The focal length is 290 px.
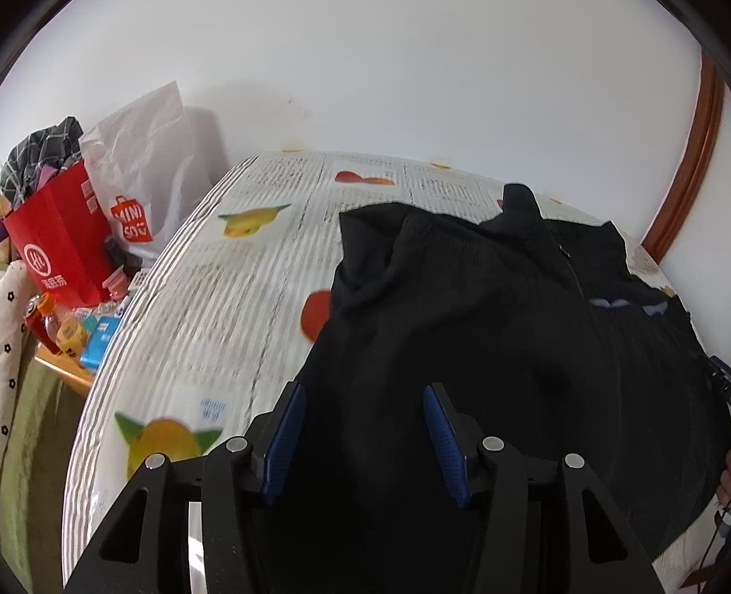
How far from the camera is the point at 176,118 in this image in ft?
1.01

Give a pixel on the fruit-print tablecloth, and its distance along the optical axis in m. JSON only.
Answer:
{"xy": [219, 308], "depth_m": 0.205}

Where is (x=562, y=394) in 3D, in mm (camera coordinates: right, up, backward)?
(129, -62, -149)

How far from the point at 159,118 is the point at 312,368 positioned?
443 mm

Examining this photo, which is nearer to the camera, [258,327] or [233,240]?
[258,327]

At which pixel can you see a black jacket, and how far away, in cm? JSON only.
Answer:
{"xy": [508, 326], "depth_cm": 17.9}

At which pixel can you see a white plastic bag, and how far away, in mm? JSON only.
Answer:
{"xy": [143, 195], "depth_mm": 334}

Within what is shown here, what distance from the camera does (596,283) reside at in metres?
0.27

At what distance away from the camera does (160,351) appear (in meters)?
0.17

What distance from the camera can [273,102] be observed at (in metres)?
0.37

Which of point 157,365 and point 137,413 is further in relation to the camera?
point 157,365

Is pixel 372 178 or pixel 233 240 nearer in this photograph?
pixel 233 240

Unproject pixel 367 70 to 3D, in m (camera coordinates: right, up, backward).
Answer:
(0.004, 0.339, -0.333)

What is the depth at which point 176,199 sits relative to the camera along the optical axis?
378 millimetres

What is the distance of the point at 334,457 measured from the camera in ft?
0.37

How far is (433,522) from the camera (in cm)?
9.6

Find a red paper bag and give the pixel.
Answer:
(58, 241)

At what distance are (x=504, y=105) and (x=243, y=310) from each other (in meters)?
0.47

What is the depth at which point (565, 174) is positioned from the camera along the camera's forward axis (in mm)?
418

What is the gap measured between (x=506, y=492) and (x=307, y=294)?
19.6cm

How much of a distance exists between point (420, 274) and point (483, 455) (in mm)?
134
